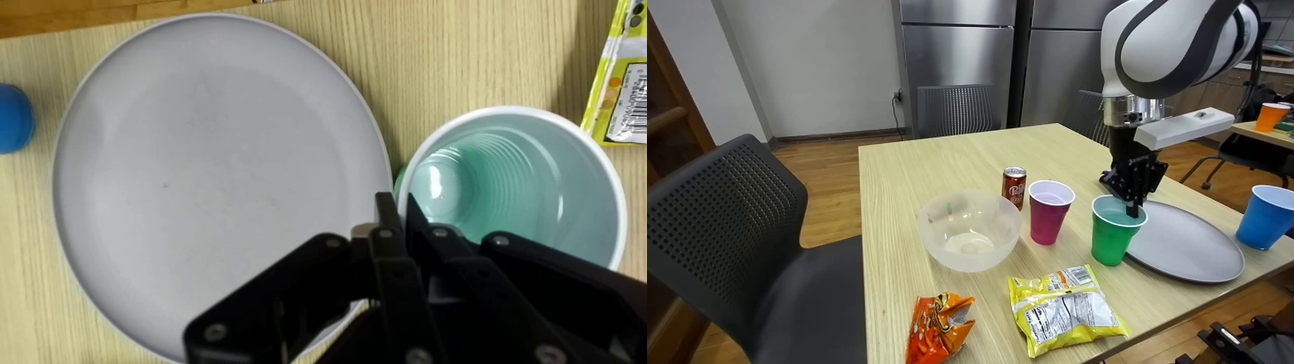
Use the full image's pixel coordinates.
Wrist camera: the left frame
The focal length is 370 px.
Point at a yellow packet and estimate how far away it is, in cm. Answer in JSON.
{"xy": [619, 102], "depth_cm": 21.1}
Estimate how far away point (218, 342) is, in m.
0.082
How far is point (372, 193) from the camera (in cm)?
26.3
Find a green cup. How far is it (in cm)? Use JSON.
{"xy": [525, 177], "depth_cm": 20.3}
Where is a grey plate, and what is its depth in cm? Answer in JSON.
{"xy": [217, 166], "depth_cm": 28.2}
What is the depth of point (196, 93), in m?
0.279
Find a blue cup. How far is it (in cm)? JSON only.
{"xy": [15, 118], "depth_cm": 28.5}
